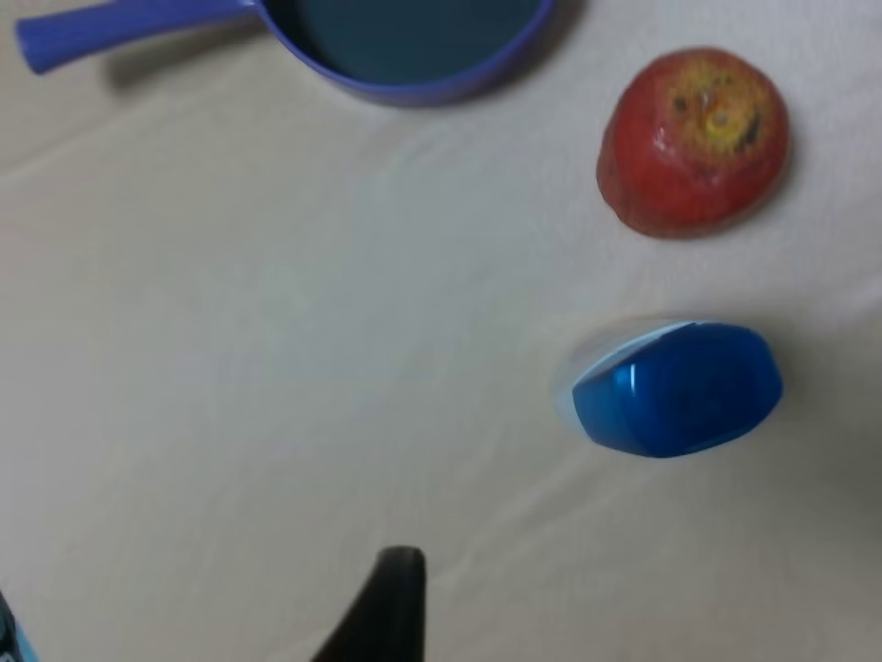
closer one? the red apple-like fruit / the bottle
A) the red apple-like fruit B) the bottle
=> B) the bottle
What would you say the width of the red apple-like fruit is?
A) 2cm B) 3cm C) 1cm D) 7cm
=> D) 7cm
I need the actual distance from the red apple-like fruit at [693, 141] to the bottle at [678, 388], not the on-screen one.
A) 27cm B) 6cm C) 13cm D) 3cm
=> C) 13cm
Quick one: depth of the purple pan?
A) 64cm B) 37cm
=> B) 37cm
